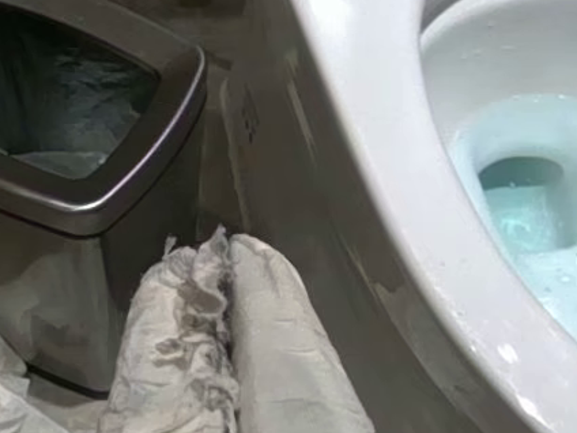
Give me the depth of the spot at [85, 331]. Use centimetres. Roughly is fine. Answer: Roughly 71 centimeters from the viewpoint.
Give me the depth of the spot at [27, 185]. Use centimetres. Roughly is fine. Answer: Roughly 58 centimeters from the viewpoint.
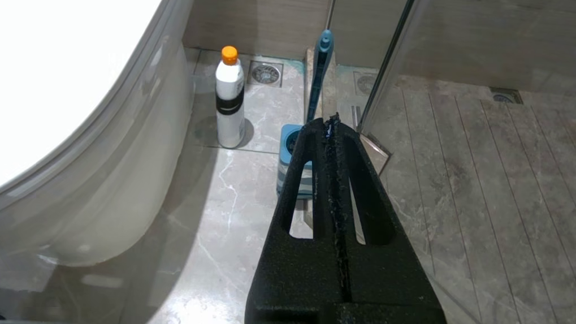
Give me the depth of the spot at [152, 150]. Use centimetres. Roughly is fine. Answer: Roughly 73 centimeters from the viewpoint.
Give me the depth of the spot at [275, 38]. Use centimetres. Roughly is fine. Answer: Roughly 104 centimeters from the viewpoint.
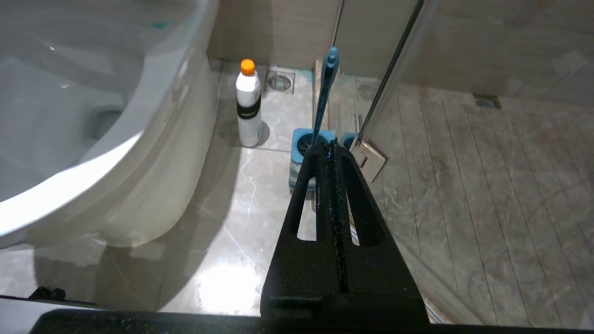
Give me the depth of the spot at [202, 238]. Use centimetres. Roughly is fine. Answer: Roughly 73 centimeters from the viewpoint.
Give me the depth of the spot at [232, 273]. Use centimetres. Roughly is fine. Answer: Roughly 70 centimeters from the viewpoint.
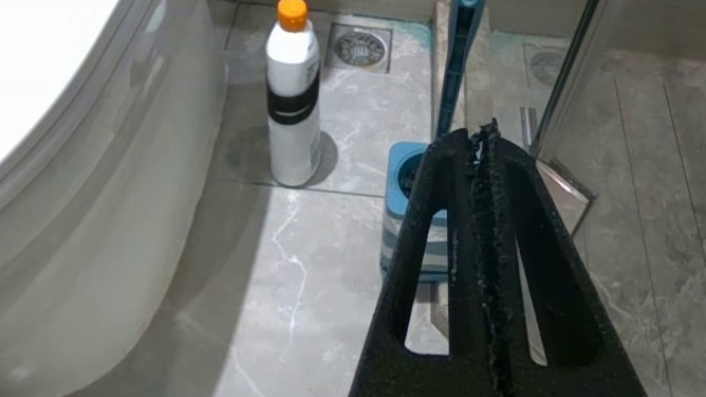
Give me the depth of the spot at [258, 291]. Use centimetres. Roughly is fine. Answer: Roughly 83 centimeters from the viewpoint.
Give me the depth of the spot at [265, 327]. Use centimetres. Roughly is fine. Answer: Roughly 81 centimeters from the viewpoint.
